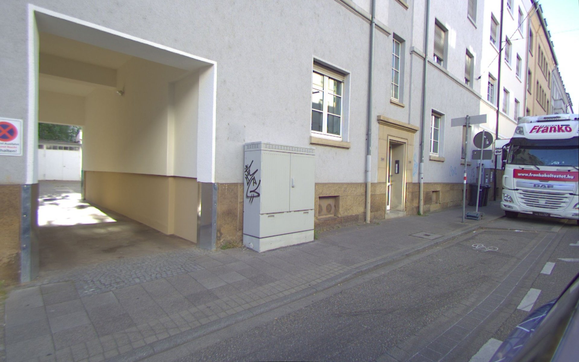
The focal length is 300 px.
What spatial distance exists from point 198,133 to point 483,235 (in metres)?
7.20

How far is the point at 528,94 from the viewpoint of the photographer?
24602 millimetres

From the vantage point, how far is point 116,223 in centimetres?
712

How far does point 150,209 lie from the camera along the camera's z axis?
23.3ft

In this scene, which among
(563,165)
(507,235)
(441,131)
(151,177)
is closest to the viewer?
(151,177)

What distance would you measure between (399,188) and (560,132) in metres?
5.57

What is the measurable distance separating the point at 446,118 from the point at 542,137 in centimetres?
318

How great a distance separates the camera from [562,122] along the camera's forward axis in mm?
9969

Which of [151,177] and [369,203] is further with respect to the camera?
[369,203]

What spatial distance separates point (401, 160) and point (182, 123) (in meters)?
7.27

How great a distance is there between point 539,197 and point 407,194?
178 inches

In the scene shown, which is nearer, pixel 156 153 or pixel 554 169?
pixel 156 153

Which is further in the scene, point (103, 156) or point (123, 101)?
point (103, 156)

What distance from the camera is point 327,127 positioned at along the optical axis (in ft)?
24.5

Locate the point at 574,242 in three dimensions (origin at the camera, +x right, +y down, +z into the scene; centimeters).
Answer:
(678, 146, 704)

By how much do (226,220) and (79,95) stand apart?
1099 cm

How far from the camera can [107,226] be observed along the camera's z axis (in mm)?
6817

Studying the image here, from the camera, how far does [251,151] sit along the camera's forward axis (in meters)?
5.34

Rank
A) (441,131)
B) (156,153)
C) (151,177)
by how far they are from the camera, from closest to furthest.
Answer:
(156,153), (151,177), (441,131)

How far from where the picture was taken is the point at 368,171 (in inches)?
327

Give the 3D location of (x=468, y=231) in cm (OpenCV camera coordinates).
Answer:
(484, 138, 791)

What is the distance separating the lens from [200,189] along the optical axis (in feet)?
17.3

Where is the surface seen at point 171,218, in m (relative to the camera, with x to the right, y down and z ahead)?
(-2.42, 0.84, 6.35)
